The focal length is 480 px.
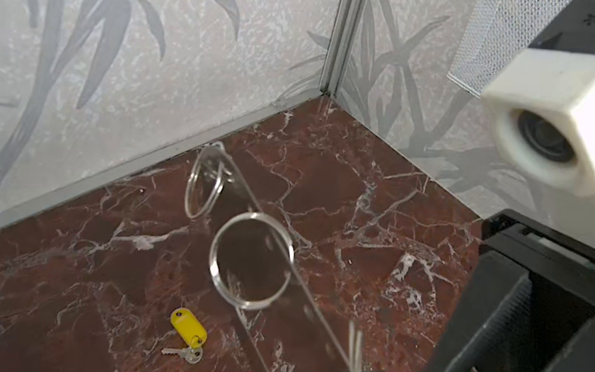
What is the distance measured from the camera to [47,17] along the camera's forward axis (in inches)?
20.57

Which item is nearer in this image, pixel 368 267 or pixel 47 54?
pixel 47 54

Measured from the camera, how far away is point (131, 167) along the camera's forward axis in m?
0.693

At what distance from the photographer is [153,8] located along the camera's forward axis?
0.602 meters

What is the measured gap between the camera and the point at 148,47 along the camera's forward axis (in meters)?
0.633

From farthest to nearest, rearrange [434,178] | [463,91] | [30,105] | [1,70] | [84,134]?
[434,178] > [463,91] > [84,134] > [30,105] > [1,70]

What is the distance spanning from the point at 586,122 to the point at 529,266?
69 millimetres

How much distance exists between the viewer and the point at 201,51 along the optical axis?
69.8 centimetres

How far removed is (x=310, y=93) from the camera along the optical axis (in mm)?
917

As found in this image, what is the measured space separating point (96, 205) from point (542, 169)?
59.7 centimetres

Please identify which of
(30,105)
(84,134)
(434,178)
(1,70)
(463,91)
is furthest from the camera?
(434,178)

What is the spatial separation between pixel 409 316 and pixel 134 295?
32.5 cm

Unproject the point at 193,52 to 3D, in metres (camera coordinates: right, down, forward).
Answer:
(-0.144, -0.181, 0.688)

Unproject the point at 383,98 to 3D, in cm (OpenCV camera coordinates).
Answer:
(16.9, -15.9, 89.2)

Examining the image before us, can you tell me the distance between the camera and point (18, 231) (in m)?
0.589

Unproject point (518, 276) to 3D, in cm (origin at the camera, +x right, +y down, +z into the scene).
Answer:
(7.6, 2.9, 15.9)

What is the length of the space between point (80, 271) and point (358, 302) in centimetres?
32.0

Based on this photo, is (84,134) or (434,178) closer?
(84,134)

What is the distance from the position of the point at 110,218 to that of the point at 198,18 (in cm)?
26.9

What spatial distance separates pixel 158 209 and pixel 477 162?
519 mm

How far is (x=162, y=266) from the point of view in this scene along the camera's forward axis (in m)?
0.593

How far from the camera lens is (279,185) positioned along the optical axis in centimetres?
71.9
